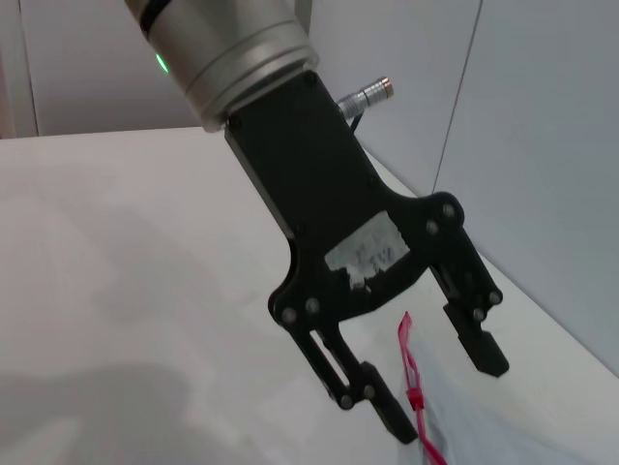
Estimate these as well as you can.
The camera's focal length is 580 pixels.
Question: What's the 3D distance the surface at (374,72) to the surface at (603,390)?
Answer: 46.6 centimetres

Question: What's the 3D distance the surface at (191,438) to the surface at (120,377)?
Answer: 7.5 centimetres

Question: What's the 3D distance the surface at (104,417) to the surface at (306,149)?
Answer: 27.3 centimetres

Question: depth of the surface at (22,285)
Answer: 48.9 centimetres

